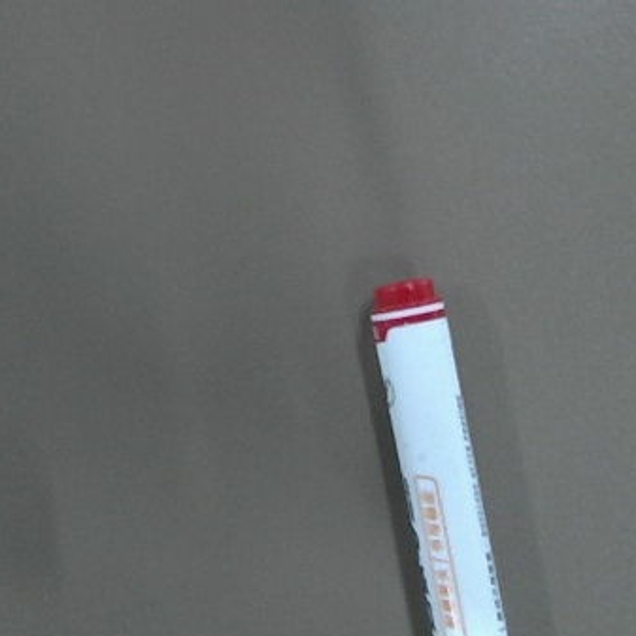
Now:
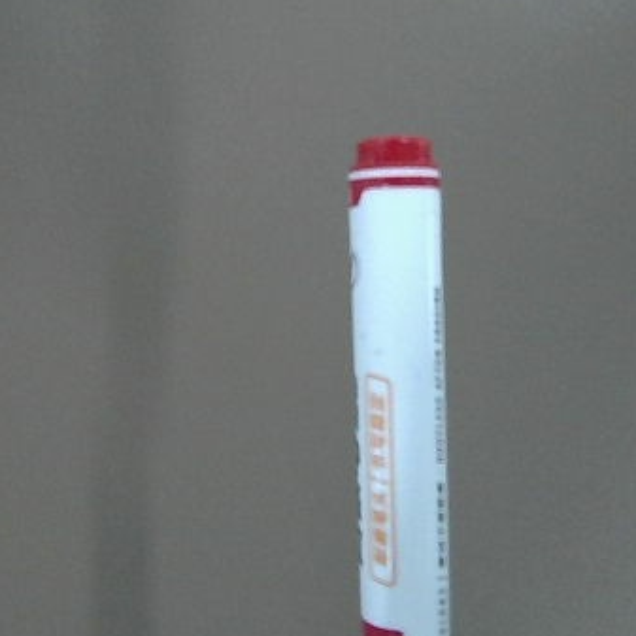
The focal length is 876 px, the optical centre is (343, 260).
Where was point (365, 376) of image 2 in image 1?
moved
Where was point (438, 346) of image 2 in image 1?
moved
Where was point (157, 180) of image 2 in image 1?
out of view
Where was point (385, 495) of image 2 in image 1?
moved
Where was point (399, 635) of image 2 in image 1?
moved
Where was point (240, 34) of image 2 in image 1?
out of view
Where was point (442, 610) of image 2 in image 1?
moved
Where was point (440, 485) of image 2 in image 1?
moved
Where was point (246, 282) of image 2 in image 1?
out of view
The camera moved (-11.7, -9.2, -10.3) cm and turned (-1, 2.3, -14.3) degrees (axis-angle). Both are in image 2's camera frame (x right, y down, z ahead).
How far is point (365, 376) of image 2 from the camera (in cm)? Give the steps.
In image 1: it moved, so can't triangulate
Depth: about 13.1 cm
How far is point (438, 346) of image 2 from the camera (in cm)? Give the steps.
In image 1: it moved, so can't triangulate
Depth: about 13.2 cm
